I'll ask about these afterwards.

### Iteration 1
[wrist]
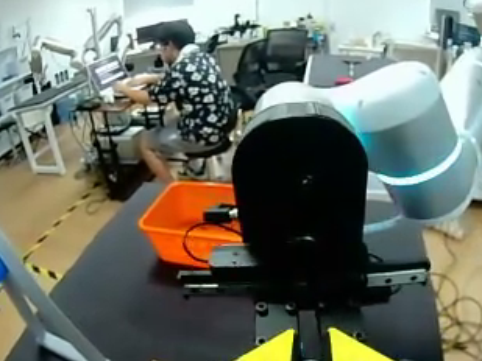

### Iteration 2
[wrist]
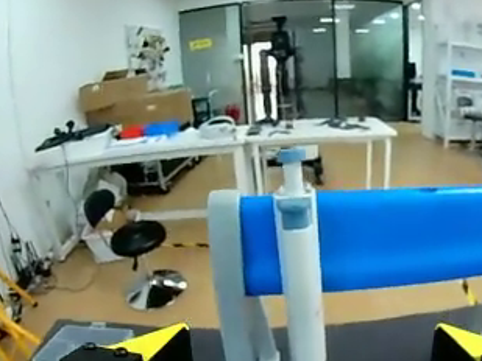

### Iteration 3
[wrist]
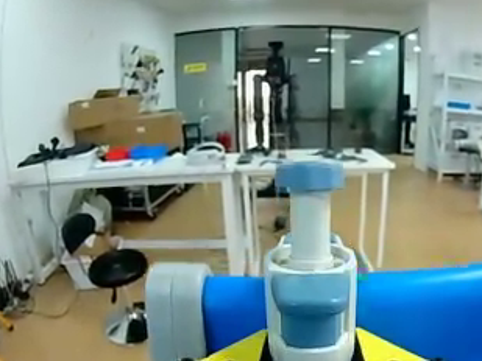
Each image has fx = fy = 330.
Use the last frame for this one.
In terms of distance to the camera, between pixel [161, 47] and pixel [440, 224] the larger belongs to pixel [161, 47].
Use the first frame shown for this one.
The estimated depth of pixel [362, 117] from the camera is 0.9 ft.
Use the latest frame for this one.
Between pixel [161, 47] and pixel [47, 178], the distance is 13.0 ft.
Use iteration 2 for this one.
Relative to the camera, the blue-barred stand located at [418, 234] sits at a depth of 0.7 ft.
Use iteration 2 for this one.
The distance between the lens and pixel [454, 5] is 11.1 ft.
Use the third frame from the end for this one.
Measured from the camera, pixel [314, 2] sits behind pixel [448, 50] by 1.9 ft.
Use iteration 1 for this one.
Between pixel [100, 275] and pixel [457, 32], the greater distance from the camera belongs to pixel [457, 32].
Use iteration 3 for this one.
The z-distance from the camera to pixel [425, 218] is 8.7 ft.
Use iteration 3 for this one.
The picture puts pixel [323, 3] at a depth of 15.3 ft.
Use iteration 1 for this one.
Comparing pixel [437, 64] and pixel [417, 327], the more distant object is pixel [437, 64].
